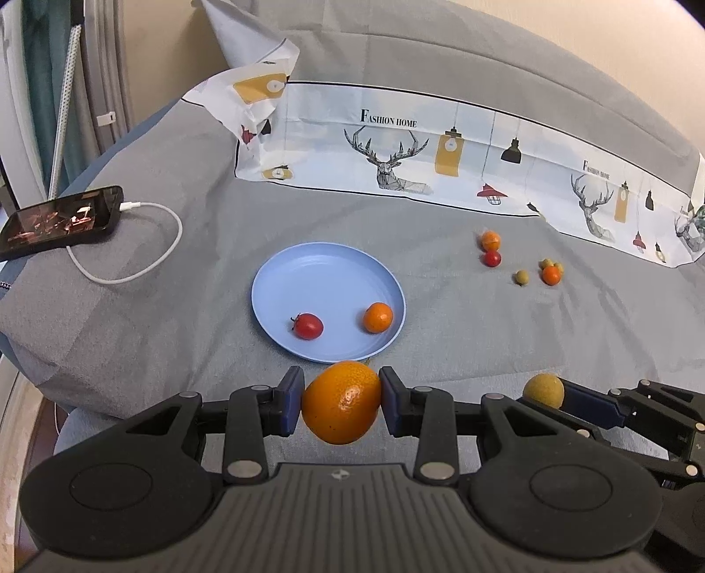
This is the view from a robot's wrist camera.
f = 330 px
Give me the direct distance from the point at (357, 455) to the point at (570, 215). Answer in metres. About 0.82 metres apart.
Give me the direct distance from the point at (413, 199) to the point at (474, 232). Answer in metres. About 0.14 metres apart.
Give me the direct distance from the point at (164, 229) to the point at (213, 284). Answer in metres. About 0.12 metres apart.
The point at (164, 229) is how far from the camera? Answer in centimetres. It's 31 centimetres away.
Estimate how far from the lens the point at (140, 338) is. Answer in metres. Approximately 0.27 metres.
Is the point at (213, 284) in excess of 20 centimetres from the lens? Yes
